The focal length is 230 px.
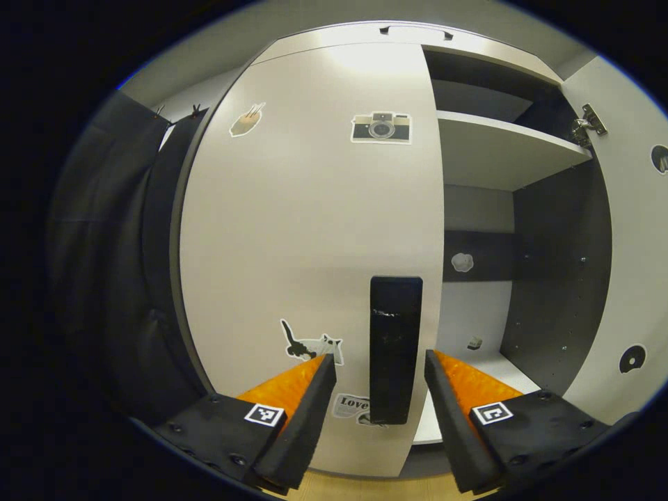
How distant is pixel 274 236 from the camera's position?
18.9 cm

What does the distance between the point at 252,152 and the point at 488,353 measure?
674 mm

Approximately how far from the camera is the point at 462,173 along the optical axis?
1.158ft

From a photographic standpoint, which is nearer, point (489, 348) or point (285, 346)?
point (285, 346)

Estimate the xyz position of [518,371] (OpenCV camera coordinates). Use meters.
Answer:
(0.385, 0.308, 0.289)

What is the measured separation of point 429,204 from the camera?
156 mm

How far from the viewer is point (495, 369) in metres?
0.336

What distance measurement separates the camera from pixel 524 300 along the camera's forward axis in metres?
0.337

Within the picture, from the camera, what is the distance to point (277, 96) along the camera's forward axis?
194 millimetres

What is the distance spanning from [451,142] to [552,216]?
24.9cm

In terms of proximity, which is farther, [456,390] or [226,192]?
[226,192]

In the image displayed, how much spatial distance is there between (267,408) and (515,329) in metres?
0.534

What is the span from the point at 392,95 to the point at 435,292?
0.213 meters

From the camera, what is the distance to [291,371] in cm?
12.8

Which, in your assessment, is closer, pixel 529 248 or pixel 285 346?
pixel 285 346

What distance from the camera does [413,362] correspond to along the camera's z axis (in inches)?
4.87

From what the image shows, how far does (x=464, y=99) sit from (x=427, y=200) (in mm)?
381

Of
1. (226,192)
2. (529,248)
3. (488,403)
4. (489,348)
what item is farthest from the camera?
(489,348)

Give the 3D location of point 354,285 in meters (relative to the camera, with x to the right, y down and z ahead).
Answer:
(0.016, 0.031, 0.172)

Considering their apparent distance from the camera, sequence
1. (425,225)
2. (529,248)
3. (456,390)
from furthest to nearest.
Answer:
(529,248) → (425,225) → (456,390)

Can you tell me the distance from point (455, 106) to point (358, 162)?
0.389 metres

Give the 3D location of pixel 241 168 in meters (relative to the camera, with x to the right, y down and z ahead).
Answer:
(-0.098, -0.093, 0.200)

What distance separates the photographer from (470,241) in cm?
43.9
